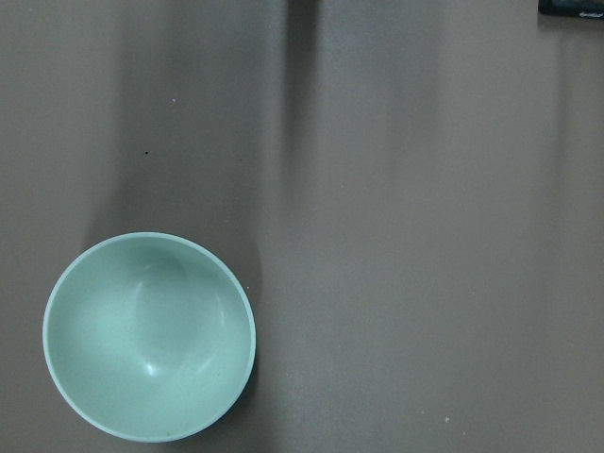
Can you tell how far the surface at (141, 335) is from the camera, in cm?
About 32.9cm.
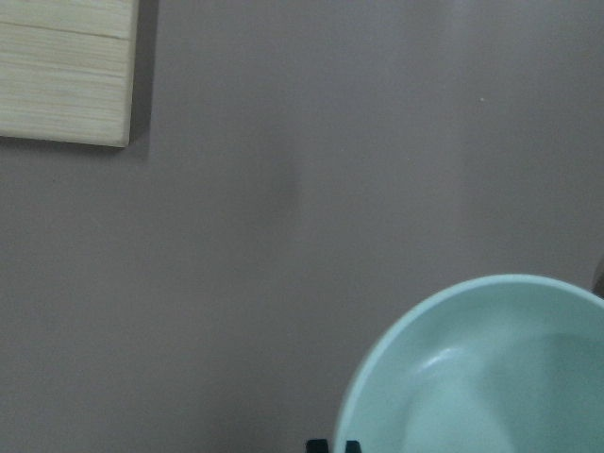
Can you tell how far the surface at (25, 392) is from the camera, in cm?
About 28.4cm.
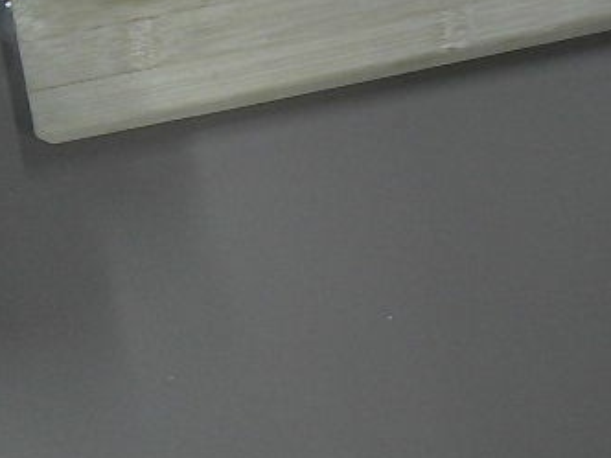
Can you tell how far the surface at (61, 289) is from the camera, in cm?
About 38.8cm.
